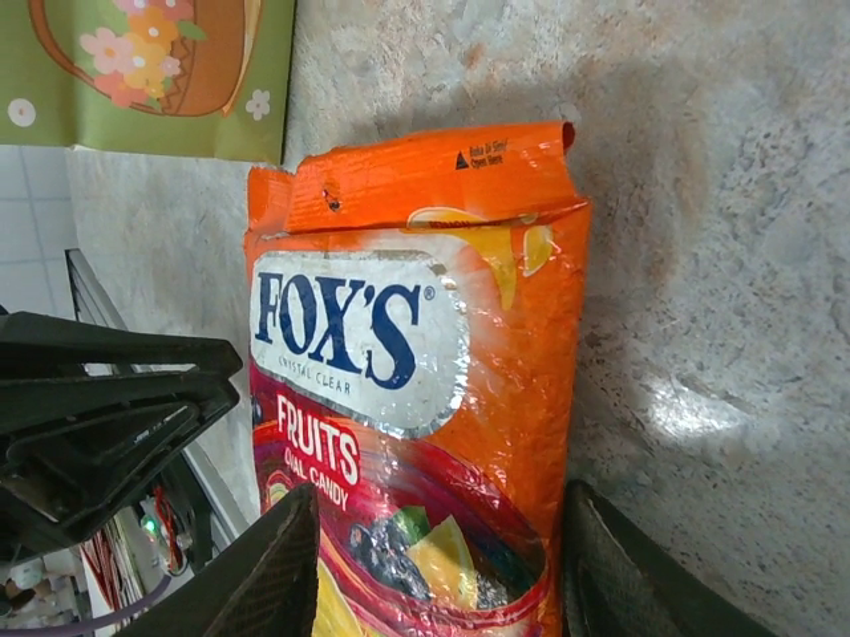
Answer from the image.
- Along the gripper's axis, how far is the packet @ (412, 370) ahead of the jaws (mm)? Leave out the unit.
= 10
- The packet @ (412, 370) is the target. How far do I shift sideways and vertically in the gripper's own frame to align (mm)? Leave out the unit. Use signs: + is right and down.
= [-5, -23]
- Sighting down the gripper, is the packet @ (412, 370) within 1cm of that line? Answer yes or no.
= no
